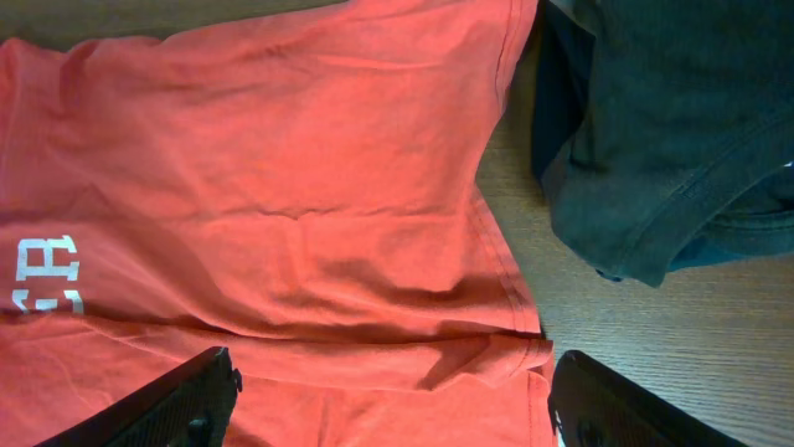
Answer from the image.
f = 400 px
**Do I correct left or right to get aligned with the red cloth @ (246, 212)?**
Left

**Shift the hand to face the dark garment @ (668, 181): how much over and up or down?**
Right by 13 cm and up by 1 cm

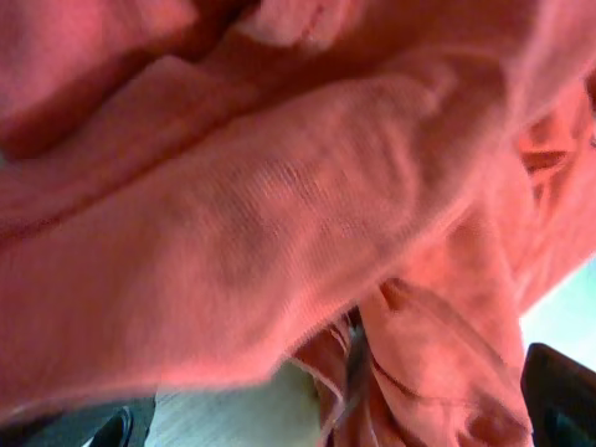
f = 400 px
**Shift the hand to face the red cloth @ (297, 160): how much over and up or down?**
Left by 1 cm and up by 5 cm

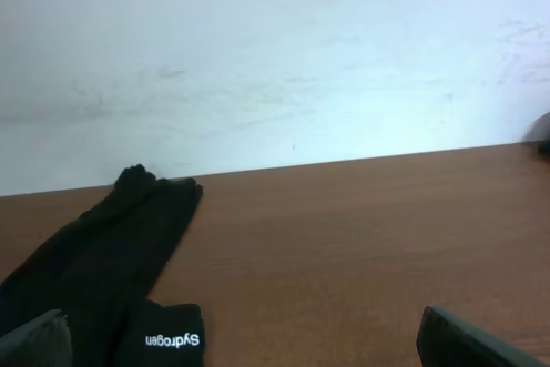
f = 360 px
**Shift the hand to face the small white logo: how much over and up or down?**
Left by 5 cm and down by 17 cm

